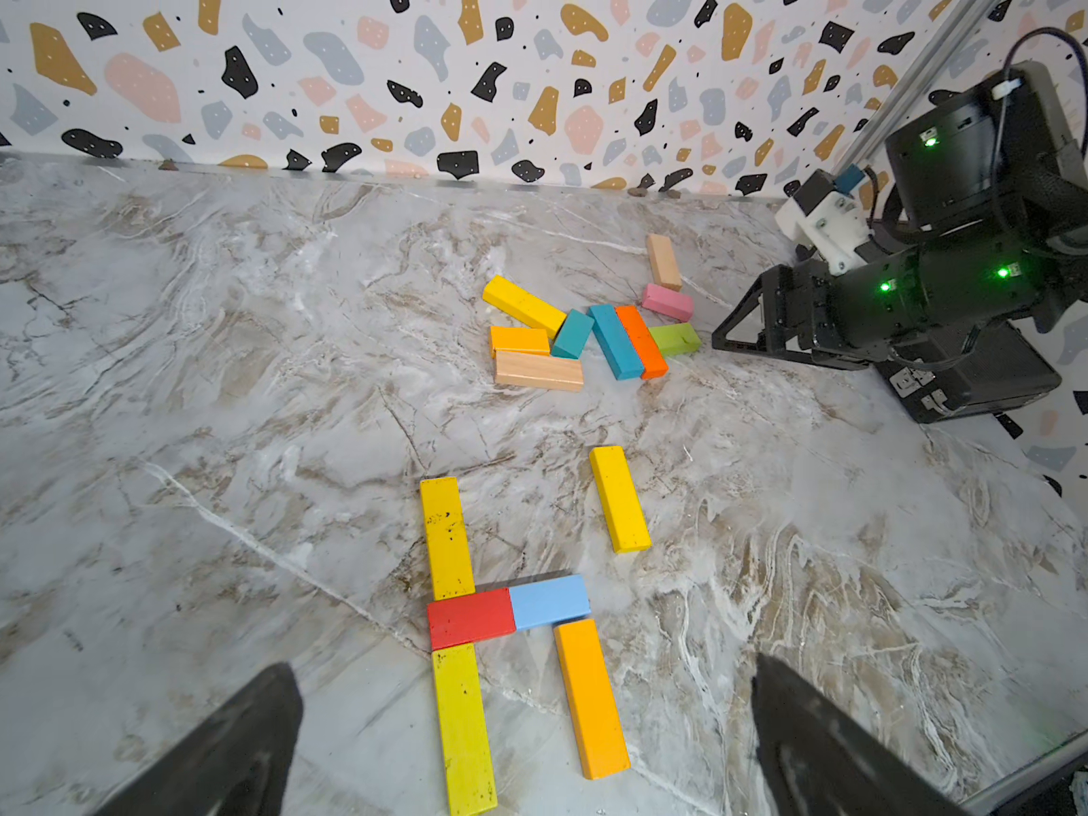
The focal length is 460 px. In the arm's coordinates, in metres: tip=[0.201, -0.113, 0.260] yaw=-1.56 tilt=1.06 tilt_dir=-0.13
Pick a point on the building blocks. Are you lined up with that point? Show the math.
Building blocks: pixel (462, 727)
Going straight down, the gripper lands at: (432, 725)
Error right in the picture ≈ 0.019 m
Error up in the picture ≈ -0.001 m
Picture right, in the arm's axes = (cos(yaw), sin(yaw)) = (cos(-1.56), sin(-1.56)) = (0.011, -1.000)
Picture up, in the arm's axes = (-sin(yaw), cos(yaw)) = (1.000, 0.011)
Move = error right × picture right + error up × picture up = 0.019 × (0.011, -1.000) + (-0.001) × (1.000, 0.011) = (-0.001, -0.019) m
New position = tip + move = (0.201, -0.113) + (-0.001, -0.019) = (0.200, -0.132) m
Length of the move = √((-0.001)² + (-0.019)²) = 0.019 m
Lined up (within 0.02 m)? 0.019 < 0.02, so yes
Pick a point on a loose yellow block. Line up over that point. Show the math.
Loose yellow block: pixel (619, 498)
Going straight down, the gripper lands at: (432, 725)
Error right in the picture ≈ 0.145 m
Error up in the picture ≈ 0.158 m
Picture right, in the arm's axes = (cos(yaw), sin(yaw)) = (cos(-1.56), sin(-1.56)) = (0.011, -1.000)
Picture up, in the arm's axes = (-sin(yaw), cos(yaw)) = (1.000, 0.011)
Move = error right × picture right + error up × picture up = 0.145 × (0.011, -1.000) + 0.158 × (1.000, 0.011) = (0.160, -0.143) m
New position = tip + move = (0.201, -0.113) + (0.160, -0.143) = (0.361, -0.256) m
Length of the move = √(0.160² + (-0.143)²) = 0.215 m
Lined up before moving (within 0.02 m)? 0.215 ≥ 0.02, so no
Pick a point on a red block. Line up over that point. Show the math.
Red block: pixel (471, 619)
Going straight down, the gripper lands at: (432, 725)
Error right in the picture ≈ 0.021 m
Error up in the picture ≈ 0.060 m
Picture right, in the arm's axes = (cos(yaw), sin(yaw)) = (cos(-1.56), sin(-1.56)) = (0.011, -1.000)
Picture up, in the arm's axes = (-sin(yaw), cos(yaw)) = (1.000, 0.011)
Move = error right × picture right + error up × picture up = 0.021 × (0.011, -1.000) + 0.060 × (1.000, 0.011) = (0.060, -0.020) m
New position = tip + move = (0.201, -0.113) + (0.060, -0.020) = (0.261, -0.133) m
Length of the move = √(0.060² + (-0.020)²) = 0.063 m
Lined up before moving (within 0.02 m)? 0.063 ≥ 0.02, so no
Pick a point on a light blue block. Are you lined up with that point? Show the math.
Light blue block: pixel (548, 601)
Going straight down, the gripper lands at: (432, 725)
Error right in the picture ≈ 0.077 m
Error up in the picture ≈ 0.073 m
Picture right, in the arm's axes = (cos(yaw), sin(yaw)) = (cos(-1.56), sin(-1.56)) = (0.011, -1.000)
Picture up, in the arm's axes = (-sin(yaw), cos(yaw)) = (1.000, 0.011)
Move = error right × picture right + error up × picture up = 0.077 × (0.011, -1.000) + 0.073 × (1.000, 0.011) = (0.074, -0.076) m
New position = tip + move = (0.201, -0.113) + (0.074, -0.076) = (0.275, -0.189) m
Length of the move = √(0.074² + (-0.076)²) = 0.106 m
Lined up (within 0.02 m)? 0.106 ≥ 0.02, so no
